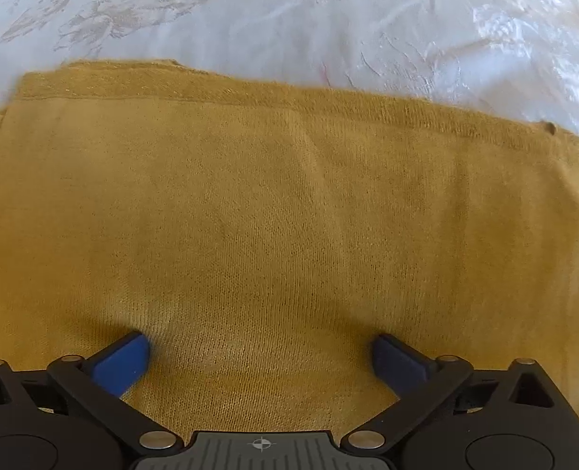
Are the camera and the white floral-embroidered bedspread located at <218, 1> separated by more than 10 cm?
Yes.

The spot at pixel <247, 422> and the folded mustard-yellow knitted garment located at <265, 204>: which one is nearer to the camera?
The spot at pixel <247, 422>.

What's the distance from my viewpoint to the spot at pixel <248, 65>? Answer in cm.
16.5 cm.

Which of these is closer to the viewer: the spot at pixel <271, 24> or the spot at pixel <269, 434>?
The spot at pixel <269, 434>.

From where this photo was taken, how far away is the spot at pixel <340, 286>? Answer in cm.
13.9 cm.

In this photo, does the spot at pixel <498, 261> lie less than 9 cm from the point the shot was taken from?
No.

